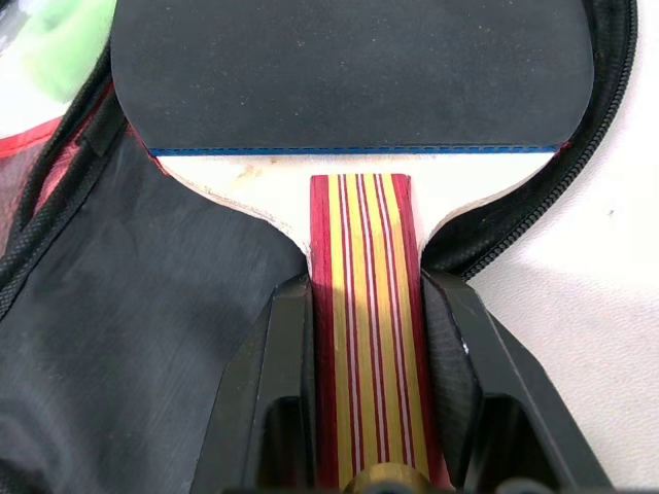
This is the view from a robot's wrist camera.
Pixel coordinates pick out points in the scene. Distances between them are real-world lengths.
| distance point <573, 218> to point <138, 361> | 5 inches |
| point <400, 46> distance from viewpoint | 5 inches |
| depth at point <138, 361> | 5 inches |
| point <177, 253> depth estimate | 5 inches |
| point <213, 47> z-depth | 5 inches |
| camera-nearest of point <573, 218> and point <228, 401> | Point <228, 401> |
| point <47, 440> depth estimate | 4 inches |
